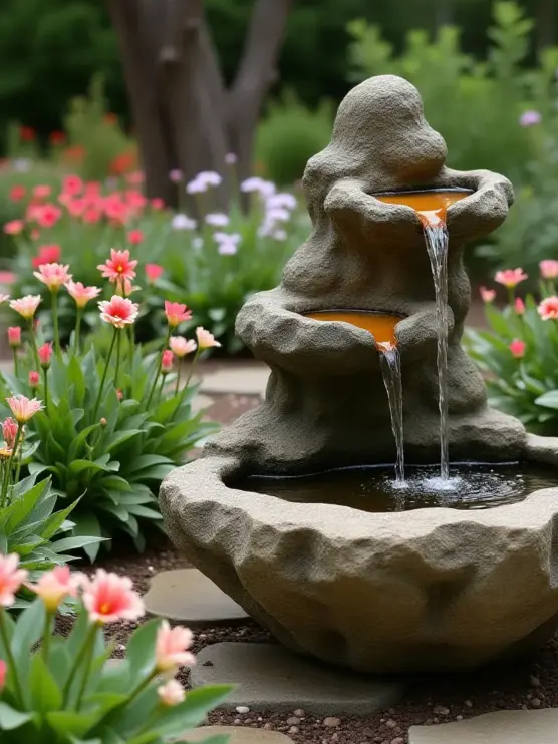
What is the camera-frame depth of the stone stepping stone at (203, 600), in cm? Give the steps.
Opposite edges: (146, 611), (236, 602)
True span across the line of sight ~ 30.5 cm
Span in the image = sqrt((236 - 146)**2 + (611 - 602)**2) = 90 px
Focal length ~ 1140 px
Depth = focal length * true span / span in the image = 1140 * 30.5 / 90 = 386.3 cm
